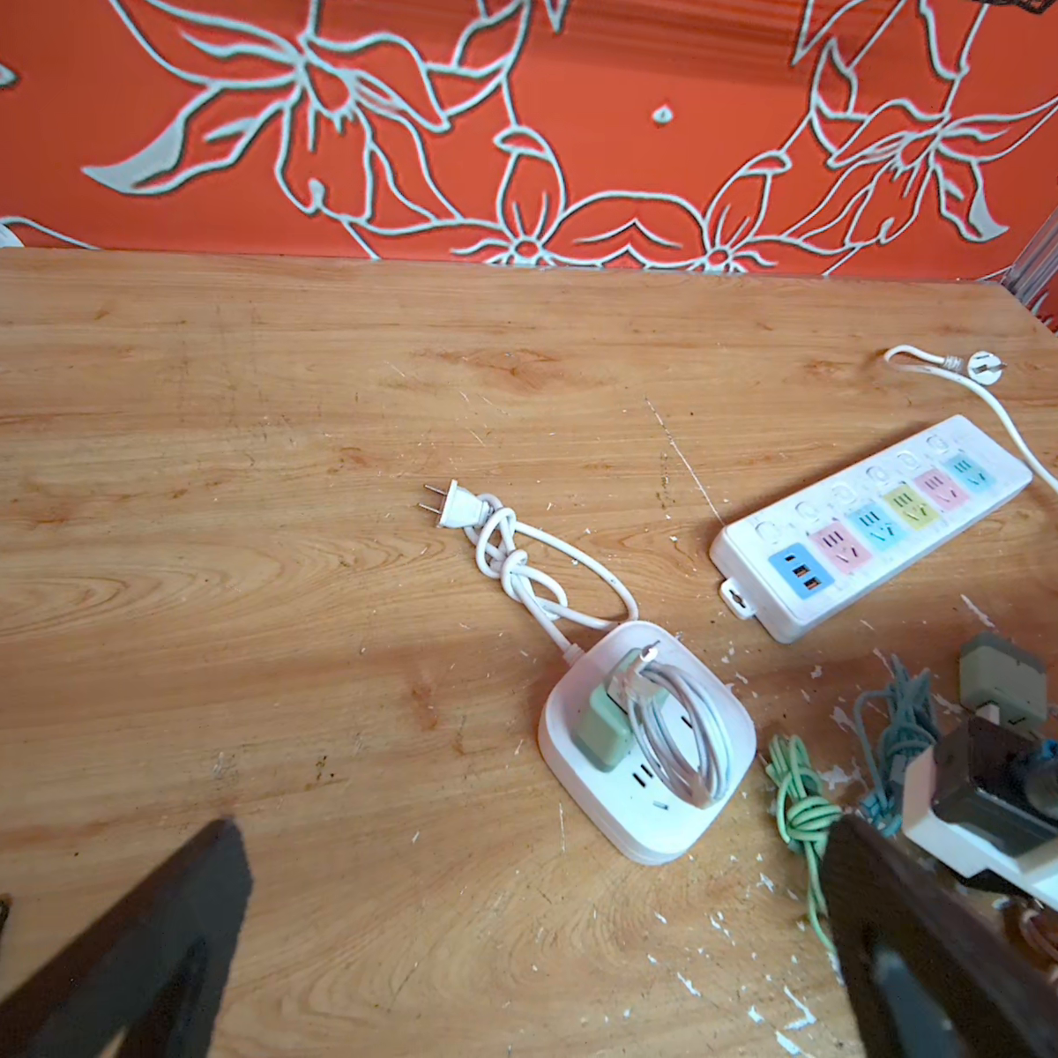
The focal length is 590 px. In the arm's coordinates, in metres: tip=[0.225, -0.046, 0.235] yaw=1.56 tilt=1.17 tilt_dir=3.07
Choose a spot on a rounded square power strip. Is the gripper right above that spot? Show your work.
Rounded square power strip: pixel (635, 809)
Spot straight below the gripper: (455, 977)
Offset right in the picture ~ 0.083 m
Offset up in the picture ~ 0.061 m
Picture right, in the arm's axes = (cos(yaw), sin(yaw)) = (cos(1.56), sin(1.56)) = (0.011, 1.000)
Picture up, in the arm's axes = (-sin(yaw), cos(yaw)) = (-1.000, 0.011)
Move = offset right * picture right + offset up * picture up = 0.083 * (0.011, 1.000) + 0.061 * (-1.000, 0.011) = (-0.060, 0.084) m
New position = tip + move = (0.225, -0.046) + (-0.060, 0.084) = (0.165, 0.038) m
Distance to move = sqrt((-0.060)**2 + 0.084**2) = 0.103 m
Lined up (within 0.02 m)? 0.103 >= 0.02, so no
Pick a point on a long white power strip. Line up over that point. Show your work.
Long white power strip: pixel (823, 545)
Spot straight below the gripper: (455, 977)
Offset right in the picture ~ 0.238 m
Offset up in the picture ~ 0.225 m
Picture right, in the arm's axes = (cos(yaw), sin(yaw)) = (cos(1.56), sin(1.56)) = (0.011, 1.000)
Picture up, in the arm's axes = (-sin(yaw), cos(yaw)) = (-1.000, 0.011)
Move = offset right * picture right + offset up * picture up = 0.238 * (0.011, 1.000) + 0.225 * (-1.000, 0.011) = (-0.222, 0.240) m
New position = tip + move = (0.225, -0.046) + (-0.222, 0.240) = (0.003, 0.194) m
Distance to move = sqrt((-0.222)**2 + 0.240**2) = 0.327 m
Lined up before moving (within 0.02 m)? 0.327 >= 0.02, so no
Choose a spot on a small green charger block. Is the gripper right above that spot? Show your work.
Small green charger block: pixel (605, 736)
Spot straight below the gripper: (455, 977)
Offset right in the picture ~ 0.066 m
Offset up in the picture ~ 0.087 m
Picture right, in the arm's axes = (cos(yaw), sin(yaw)) = (cos(1.56), sin(1.56)) = (0.011, 1.000)
Picture up, in the arm's axes = (-sin(yaw), cos(yaw)) = (-1.000, 0.011)
Move = offset right * picture right + offset up * picture up = 0.066 * (0.011, 1.000) + 0.087 * (-1.000, 0.011) = (-0.086, 0.067) m
New position = tip + move = (0.225, -0.046) + (-0.086, 0.067) = (0.139, 0.021) m
Distance to move = sqrt((-0.086)**2 + 0.067**2) = 0.109 m
Lined up (within 0.02 m)? 0.109 >= 0.02, so no
